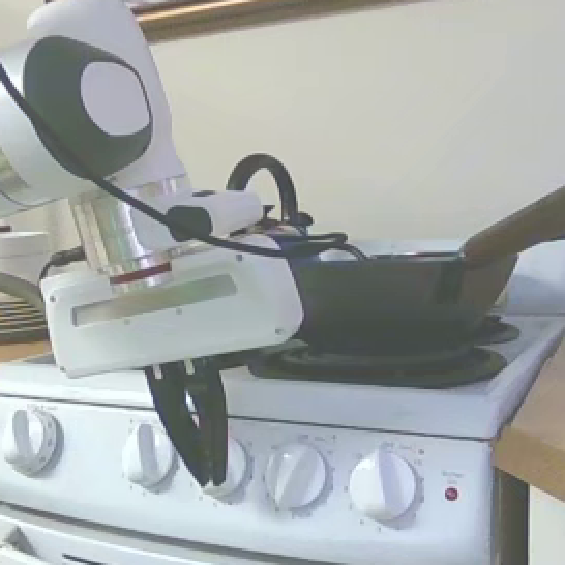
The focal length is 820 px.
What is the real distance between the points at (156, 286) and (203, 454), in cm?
12.9
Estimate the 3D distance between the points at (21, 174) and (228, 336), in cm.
17.7
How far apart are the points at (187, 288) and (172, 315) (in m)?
0.023
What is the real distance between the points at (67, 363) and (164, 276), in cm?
12.0
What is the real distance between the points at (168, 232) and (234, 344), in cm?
8.9
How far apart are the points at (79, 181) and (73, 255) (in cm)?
15.1
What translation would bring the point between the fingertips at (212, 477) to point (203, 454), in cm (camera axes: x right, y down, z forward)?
-0.6, -2.0, -1.5
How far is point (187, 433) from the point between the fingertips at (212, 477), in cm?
4.1
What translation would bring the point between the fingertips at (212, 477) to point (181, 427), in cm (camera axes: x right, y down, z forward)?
-2.2, -3.9, -1.2
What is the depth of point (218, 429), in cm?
60.8
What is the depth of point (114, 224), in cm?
55.1
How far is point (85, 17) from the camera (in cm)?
52.7
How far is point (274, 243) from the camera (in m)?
0.567
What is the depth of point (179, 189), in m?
0.565
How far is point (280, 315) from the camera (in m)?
0.542
